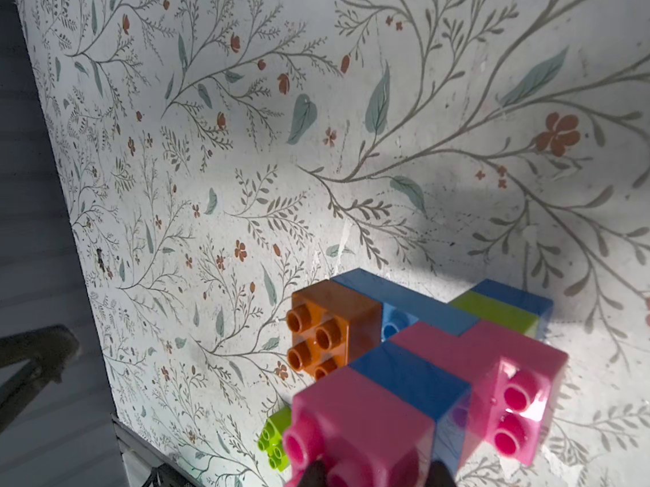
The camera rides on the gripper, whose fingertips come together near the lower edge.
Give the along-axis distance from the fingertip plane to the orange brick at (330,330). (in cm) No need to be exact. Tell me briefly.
5 cm ahead.
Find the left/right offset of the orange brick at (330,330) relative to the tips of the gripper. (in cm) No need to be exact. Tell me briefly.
That's 2 cm to the left.
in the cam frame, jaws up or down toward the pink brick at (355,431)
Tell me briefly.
Up, in the image.
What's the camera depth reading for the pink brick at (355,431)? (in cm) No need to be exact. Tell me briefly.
Approximately 9 cm.
